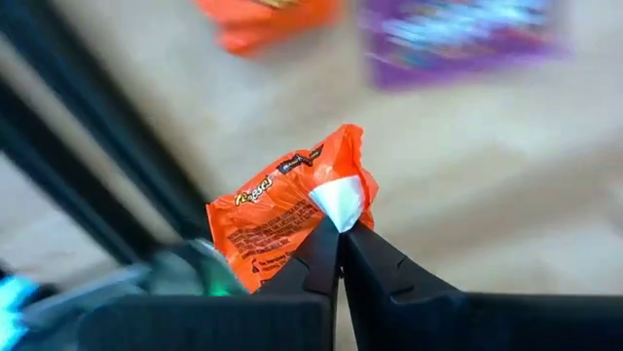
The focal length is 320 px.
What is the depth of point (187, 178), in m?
0.20
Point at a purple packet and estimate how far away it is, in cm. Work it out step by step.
Position in the image: (458, 34)
Edges: (367, 44), (561, 44)
Apparent size = 561 - 367 = 194 px
Actual size ≈ 9.4 cm
Depth = focal length * actual size / apparent size = 320 * 9.4 / 194 = 15.5 cm
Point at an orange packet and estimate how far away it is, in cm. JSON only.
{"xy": [283, 216], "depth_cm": 10.8}
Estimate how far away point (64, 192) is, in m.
0.19
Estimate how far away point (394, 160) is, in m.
0.19
